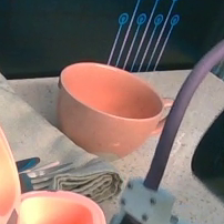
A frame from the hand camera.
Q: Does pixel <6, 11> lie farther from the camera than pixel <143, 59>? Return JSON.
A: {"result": false}
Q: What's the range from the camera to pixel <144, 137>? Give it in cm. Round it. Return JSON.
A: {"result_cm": 48}
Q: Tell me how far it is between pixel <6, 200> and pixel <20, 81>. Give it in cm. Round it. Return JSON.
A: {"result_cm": 52}
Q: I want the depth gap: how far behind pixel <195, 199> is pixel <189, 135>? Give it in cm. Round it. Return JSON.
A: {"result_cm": 12}
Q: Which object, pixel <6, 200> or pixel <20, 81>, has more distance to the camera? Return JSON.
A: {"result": "pixel <20, 81>"}
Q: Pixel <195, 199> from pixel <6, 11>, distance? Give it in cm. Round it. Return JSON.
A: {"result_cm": 32}
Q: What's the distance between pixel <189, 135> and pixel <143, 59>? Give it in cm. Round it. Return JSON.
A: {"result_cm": 19}
